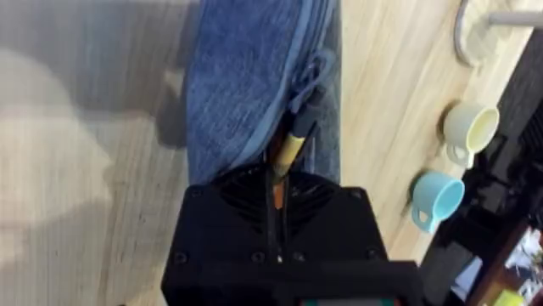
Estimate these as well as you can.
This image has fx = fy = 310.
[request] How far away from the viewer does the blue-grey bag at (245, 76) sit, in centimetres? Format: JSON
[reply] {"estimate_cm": 17.5}
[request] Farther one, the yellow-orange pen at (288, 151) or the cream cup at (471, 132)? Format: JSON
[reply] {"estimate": "cream cup"}
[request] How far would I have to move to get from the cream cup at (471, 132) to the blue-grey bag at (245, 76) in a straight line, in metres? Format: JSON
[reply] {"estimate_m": 0.323}
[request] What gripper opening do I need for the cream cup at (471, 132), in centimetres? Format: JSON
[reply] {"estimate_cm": 6.4}
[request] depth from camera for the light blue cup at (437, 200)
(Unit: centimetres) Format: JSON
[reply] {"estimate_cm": 36.3}
